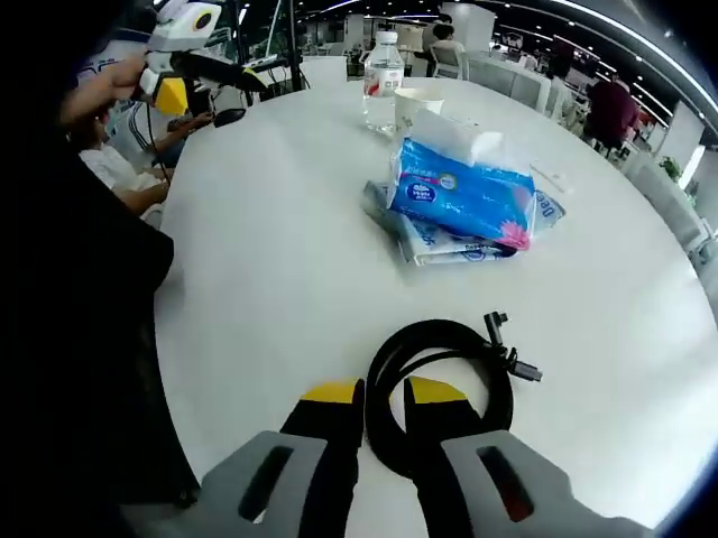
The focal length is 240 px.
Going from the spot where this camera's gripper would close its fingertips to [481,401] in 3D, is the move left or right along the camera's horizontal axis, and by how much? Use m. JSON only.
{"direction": "right", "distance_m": 0.067}

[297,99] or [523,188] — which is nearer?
[523,188]

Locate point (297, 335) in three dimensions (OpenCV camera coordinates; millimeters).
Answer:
(-63, 49, 176)

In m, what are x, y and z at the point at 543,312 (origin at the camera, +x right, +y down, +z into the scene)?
(0.161, 0.037, 0.189)

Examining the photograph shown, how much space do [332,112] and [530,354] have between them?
0.555 m

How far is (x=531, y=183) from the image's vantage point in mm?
181

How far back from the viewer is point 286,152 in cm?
32.7

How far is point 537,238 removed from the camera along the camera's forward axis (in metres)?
0.238

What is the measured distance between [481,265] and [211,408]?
27.7 cm

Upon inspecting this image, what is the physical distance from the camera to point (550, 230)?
249 mm

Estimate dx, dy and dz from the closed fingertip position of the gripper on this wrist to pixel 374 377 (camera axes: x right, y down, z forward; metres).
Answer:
(-0.014, 0.015, 0.025)

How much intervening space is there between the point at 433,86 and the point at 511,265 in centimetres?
78.2

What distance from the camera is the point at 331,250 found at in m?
0.221

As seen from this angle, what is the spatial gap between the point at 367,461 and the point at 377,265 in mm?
162

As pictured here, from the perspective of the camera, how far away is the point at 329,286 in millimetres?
201

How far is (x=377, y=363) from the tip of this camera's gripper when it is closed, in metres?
0.033

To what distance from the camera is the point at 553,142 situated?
46.0cm

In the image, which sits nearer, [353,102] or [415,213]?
[415,213]

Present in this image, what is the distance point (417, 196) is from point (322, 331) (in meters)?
0.131

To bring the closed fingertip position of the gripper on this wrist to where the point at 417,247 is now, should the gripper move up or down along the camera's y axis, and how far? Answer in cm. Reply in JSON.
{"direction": "up", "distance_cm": 7.7}

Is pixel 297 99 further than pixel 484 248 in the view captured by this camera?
Yes

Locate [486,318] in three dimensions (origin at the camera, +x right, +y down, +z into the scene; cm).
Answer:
(8.2, 3.4, 16.5)

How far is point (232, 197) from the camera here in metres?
0.269

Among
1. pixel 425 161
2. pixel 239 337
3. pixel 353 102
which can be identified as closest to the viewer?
pixel 239 337

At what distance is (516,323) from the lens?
0.184 m

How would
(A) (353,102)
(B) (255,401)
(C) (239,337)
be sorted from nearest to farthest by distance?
(B) (255,401)
(C) (239,337)
(A) (353,102)

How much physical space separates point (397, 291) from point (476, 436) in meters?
0.145
